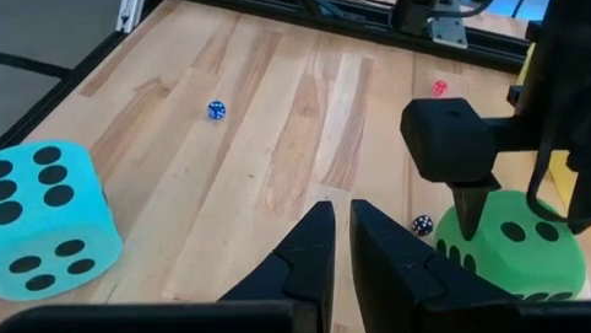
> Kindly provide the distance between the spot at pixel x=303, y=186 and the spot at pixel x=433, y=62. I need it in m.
Estimated: 0.30 m.
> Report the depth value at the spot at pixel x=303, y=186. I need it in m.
Roughly 0.38 m from the viewpoint.
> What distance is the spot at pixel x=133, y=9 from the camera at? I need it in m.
Its depth is about 0.53 m.
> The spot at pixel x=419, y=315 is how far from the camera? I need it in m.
Approximately 0.06 m.
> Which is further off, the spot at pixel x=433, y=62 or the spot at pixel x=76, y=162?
It would be the spot at pixel x=433, y=62.
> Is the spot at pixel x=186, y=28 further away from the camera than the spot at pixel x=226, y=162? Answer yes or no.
yes
